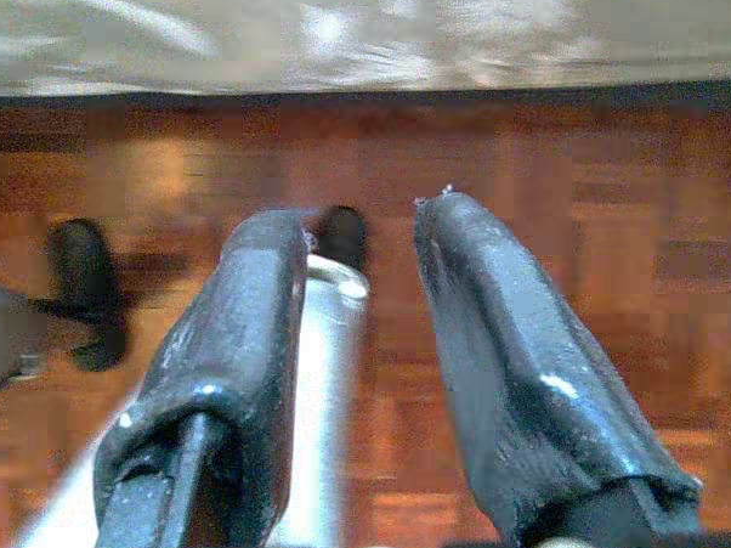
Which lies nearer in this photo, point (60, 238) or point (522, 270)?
point (522, 270)

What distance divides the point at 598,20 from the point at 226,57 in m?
0.244

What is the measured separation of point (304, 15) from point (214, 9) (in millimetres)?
54

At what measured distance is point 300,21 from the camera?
0.292 metres

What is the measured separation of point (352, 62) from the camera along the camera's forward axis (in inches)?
12.78

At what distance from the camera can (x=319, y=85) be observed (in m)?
0.341

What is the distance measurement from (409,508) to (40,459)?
554 millimetres

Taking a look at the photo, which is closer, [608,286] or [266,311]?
[266,311]

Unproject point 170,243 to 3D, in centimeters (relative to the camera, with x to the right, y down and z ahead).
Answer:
(-26.8, -4.2, 66.1)

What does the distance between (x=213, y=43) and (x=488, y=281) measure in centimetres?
30.0

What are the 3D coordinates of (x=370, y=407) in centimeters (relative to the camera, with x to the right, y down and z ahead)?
(0.7, 19.1, 69.8)

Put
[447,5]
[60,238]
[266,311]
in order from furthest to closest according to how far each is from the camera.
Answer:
[60,238] → [447,5] → [266,311]

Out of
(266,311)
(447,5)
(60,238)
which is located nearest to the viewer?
(266,311)

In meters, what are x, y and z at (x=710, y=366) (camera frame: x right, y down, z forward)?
(0.496, 0.133, 0.704)

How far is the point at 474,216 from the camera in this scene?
0.266 feet

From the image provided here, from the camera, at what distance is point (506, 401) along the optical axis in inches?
2.43

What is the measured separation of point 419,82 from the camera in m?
0.356

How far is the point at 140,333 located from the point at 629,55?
651mm

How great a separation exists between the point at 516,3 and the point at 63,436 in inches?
30.87

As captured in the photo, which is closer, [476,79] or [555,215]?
[476,79]

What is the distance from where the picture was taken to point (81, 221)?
645mm

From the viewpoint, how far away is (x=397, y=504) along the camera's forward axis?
72.8 cm

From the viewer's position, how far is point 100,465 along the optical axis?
0.203ft
